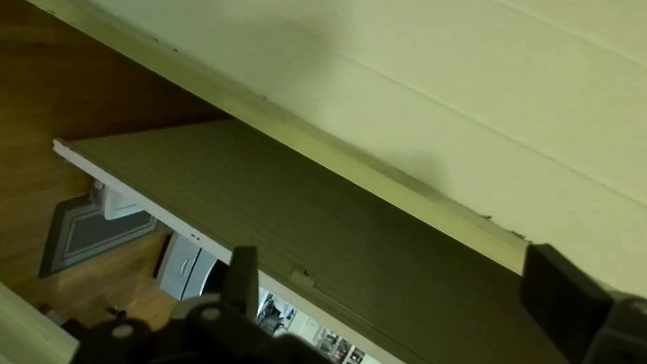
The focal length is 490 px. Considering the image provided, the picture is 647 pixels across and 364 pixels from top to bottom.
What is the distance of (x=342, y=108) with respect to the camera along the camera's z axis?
11.52 inches

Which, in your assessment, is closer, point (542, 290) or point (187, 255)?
point (542, 290)

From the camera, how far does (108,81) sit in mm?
2147

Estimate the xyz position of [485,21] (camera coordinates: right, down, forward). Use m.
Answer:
(0.092, -0.091, 0.289)

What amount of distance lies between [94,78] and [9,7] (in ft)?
1.570

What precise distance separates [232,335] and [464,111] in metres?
0.220

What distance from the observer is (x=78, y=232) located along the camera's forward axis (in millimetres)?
2276

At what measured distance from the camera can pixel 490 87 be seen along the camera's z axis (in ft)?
0.940

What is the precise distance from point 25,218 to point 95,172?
0.363 meters

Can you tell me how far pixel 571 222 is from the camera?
10.51 inches

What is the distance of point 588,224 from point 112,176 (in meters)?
2.044

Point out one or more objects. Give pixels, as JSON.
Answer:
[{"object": "shaded wall", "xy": [339, 222]}]

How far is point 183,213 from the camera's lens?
2.003 meters

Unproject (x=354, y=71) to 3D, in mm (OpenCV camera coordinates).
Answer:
(18, -65, 298)

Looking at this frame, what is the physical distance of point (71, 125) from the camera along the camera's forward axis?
2055 millimetres

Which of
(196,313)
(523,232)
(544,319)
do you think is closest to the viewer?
(196,313)

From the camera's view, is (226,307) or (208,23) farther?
(208,23)

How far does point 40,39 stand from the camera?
1.773m
